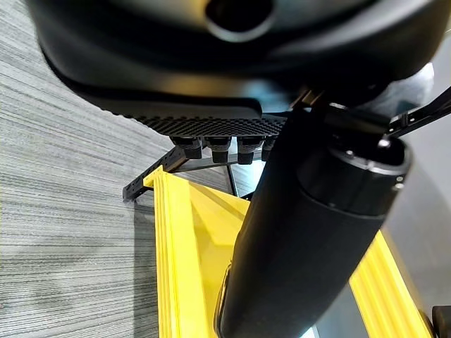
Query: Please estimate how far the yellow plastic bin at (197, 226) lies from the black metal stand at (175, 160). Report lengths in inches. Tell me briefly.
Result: About 7.4 inches.
